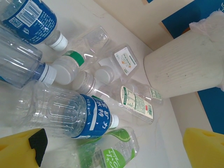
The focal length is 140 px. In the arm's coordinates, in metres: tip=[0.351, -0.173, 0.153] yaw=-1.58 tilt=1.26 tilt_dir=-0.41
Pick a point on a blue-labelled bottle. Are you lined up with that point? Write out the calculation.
Blue-labelled bottle: pixel (70, 115)
Going straight down, the gripper lands at: (28, 155)
Error right in the picture ≈ 0.012 m
Error up in the picture ≈ 0.039 m
Picture right, in the arm's axes = (cos(yaw), sin(yaw)) = (cos(-1.58), sin(-1.58)) = (-0.009, -1.000)
Picture up, in the arm's axes = (-sin(yaw), cos(yaw)) = (1.000, -0.009)
Move = error right * picture right + error up * picture up = 0.012 * (-0.009, -1.000) + 0.039 * (1.000, -0.009) = (0.039, -0.012) m
Goal = tip + move = (0.351, -0.173) + (0.039, -0.012) = (0.390, -0.185) m
Distance to move = sqrt(0.039^2 + (-0.012)^2) = 0.041 m
Lined up (within 0.02 m)? 0.041 >= 0.02, so no
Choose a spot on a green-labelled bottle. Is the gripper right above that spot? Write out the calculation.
Green-labelled bottle: pixel (113, 152)
Going straight down, the gripper lands at: (28, 155)
Error right in the picture ≈ 0.094 m
Error up in the picture ≈ 0.009 m
Picture right, in the arm's axes = (cos(yaw), sin(yaw)) = (cos(-1.58), sin(-1.58)) = (-0.009, -1.000)
Picture up, in the arm's axes = (-sin(yaw), cos(yaw)) = (1.000, -0.009)
Move = error right * picture right + error up * picture up = 0.094 * (-0.009, -1.000) + 0.009 * (1.000, -0.009) = (0.008, -0.094) m
Goal = tip + move = (0.351, -0.173) + (0.008, -0.094) = (0.359, -0.267) m
Distance to move = sqrt(0.008^2 + (-0.094)^2) = 0.094 m
Lined up (within 0.02 m)? 0.094 >= 0.02, so no
